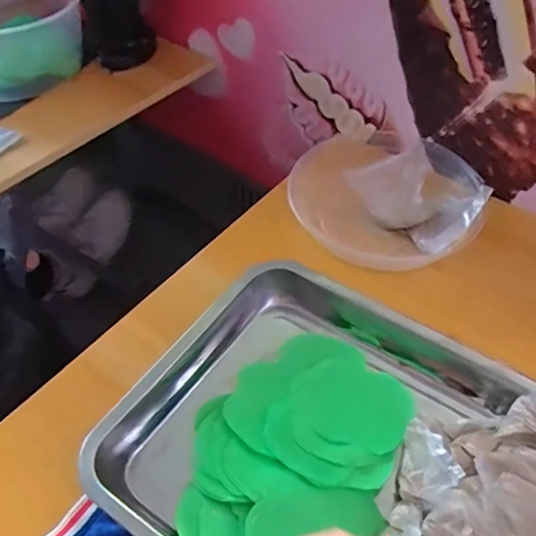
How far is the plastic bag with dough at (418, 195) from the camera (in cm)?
56.7
